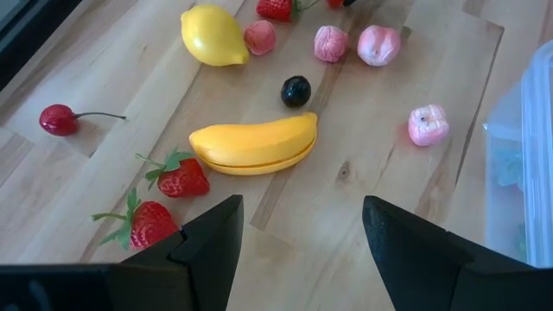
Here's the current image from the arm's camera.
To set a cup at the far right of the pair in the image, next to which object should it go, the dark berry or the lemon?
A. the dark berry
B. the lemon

A. the dark berry

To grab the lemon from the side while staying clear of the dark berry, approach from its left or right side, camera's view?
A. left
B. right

A. left

